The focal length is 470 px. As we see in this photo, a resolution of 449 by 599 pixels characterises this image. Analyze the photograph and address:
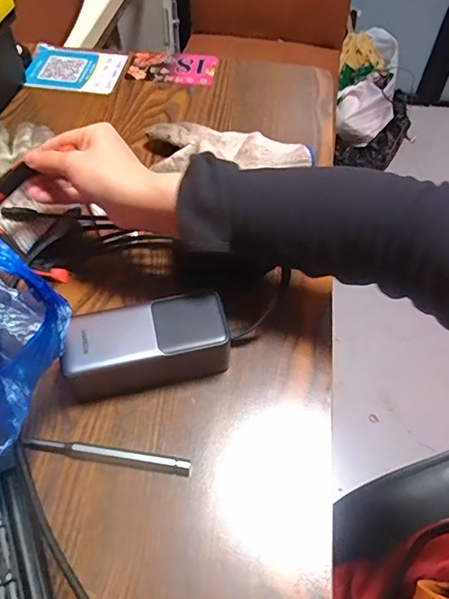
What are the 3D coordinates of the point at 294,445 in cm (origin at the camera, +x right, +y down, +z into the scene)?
(15.9, 33.1, 107.4)

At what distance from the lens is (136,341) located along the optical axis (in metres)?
0.361

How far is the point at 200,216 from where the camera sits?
33.8cm

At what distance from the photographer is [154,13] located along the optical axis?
3.700 feet

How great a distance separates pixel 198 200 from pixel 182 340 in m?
0.107

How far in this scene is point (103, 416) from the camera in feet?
1.244

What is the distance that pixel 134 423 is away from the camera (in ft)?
1.234

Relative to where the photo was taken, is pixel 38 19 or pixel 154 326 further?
pixel 38 19

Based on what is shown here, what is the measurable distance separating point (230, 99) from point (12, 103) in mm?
277

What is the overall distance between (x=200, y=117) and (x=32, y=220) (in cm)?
26.3

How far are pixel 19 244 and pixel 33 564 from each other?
0.892ft

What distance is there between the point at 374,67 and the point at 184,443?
1402mm

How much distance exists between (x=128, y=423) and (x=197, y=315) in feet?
0.334

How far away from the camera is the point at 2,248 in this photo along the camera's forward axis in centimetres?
25.5

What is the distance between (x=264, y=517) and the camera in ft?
3.360

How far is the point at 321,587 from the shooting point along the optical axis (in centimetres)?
31.8

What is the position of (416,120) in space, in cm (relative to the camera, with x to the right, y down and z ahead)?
(63.5, -59.1, 156.4)

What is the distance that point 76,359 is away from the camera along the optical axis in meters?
0.353

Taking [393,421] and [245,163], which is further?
[393,421]

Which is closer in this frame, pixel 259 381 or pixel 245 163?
pixel 259 381

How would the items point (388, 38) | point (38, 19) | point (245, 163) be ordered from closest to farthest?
point (245, 163)
point (38, 19)
point (388, 38)

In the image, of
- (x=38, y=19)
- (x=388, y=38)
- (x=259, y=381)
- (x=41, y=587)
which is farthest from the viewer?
(x=388, y=38)

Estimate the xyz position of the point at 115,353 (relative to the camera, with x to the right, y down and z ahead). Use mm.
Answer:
(-82, 40, 356)
